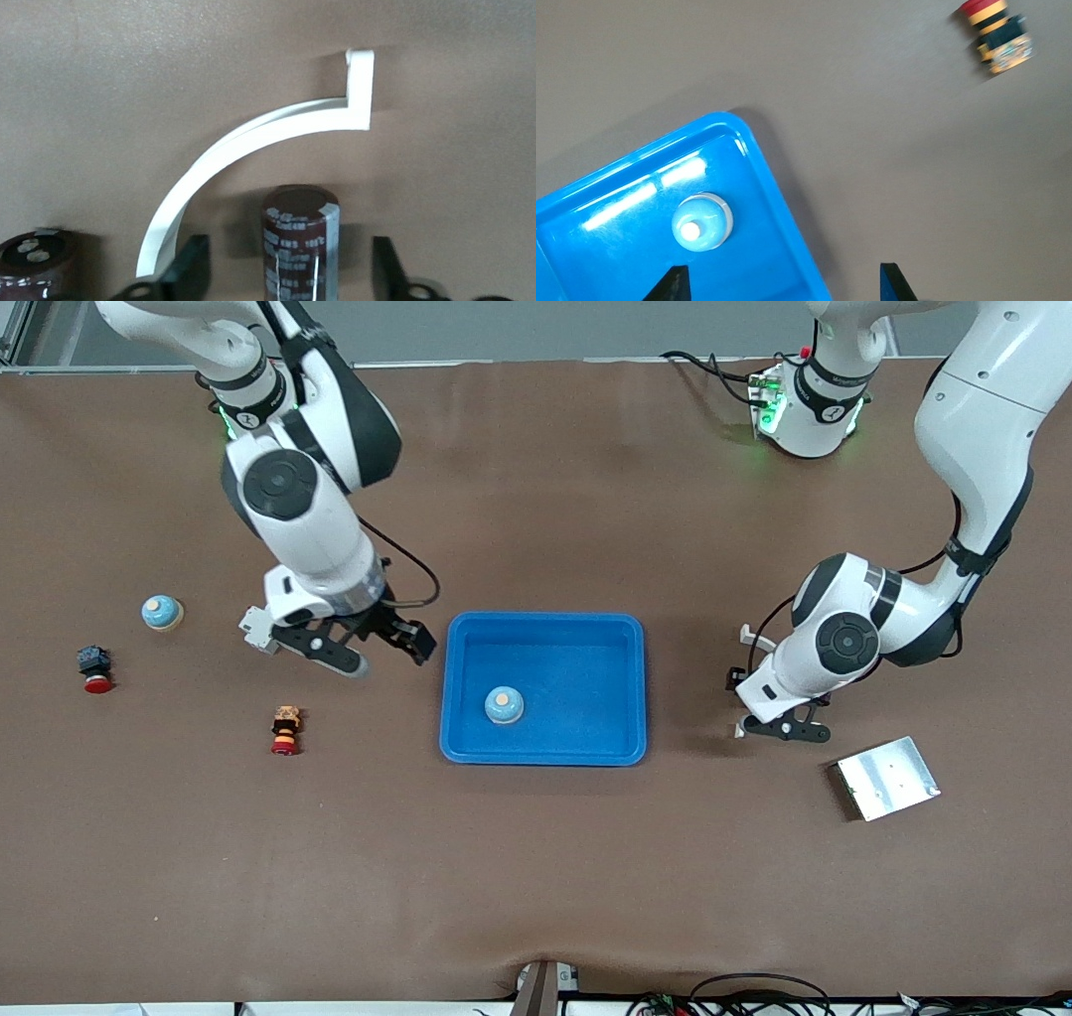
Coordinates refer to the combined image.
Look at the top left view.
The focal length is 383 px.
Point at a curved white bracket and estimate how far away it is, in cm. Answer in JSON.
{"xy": [262, 141], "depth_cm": 12.8}
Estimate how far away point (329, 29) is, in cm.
14.1
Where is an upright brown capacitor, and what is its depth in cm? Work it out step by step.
Position in the image: (301, 255)
Edge pixels: (263, 255), (338, 255)
Apparent size = 338 − 263 = 75 px
Real size ≈ 2.7 cm
Depth = focal length × real size / apparent size = 383 × 2.7 / 75 = 13.8 cm
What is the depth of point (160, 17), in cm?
14.1
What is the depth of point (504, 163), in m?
0.15
